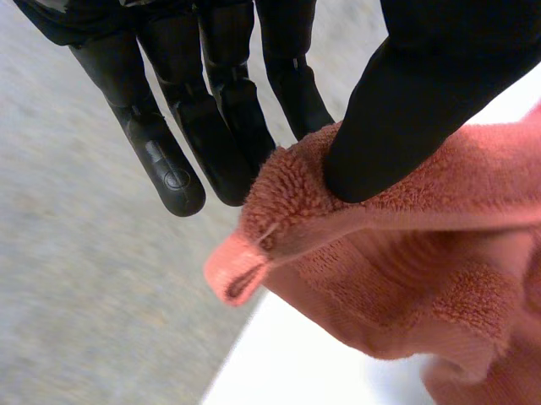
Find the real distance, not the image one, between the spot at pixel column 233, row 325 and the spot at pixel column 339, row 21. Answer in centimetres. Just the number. 63.5
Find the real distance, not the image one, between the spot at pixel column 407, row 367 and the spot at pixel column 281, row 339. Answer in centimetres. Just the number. 22.7
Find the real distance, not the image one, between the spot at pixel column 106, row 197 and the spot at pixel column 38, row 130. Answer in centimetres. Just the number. 13.9
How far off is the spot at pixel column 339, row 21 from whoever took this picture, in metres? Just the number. 0.676
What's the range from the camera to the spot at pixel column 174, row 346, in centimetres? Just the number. 56.6
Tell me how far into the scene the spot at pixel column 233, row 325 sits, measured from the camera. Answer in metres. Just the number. 0.599
